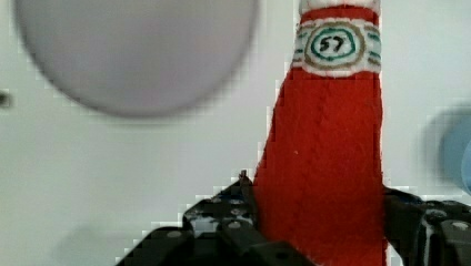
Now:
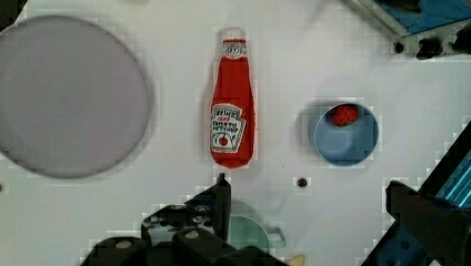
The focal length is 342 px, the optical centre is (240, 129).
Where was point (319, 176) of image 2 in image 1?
hidden
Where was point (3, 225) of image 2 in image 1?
out of view
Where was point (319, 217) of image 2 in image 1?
out of view
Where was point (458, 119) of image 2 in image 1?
hidden
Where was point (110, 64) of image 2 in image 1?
out of view
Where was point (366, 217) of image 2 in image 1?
out of view
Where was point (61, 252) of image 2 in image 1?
out of view
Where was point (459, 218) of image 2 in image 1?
on the gripper
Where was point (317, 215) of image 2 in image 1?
out of view
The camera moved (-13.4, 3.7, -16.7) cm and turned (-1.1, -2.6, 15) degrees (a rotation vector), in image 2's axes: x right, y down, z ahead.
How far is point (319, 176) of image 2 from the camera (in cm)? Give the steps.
Same point in image 1: hidden, so can't triangulate
Depth by eye ≈ 49.0 cm
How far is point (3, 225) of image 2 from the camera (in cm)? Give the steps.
Same point in image 1: out of view, so can't triangulate
Depth by eye ≈ 51.4 cm
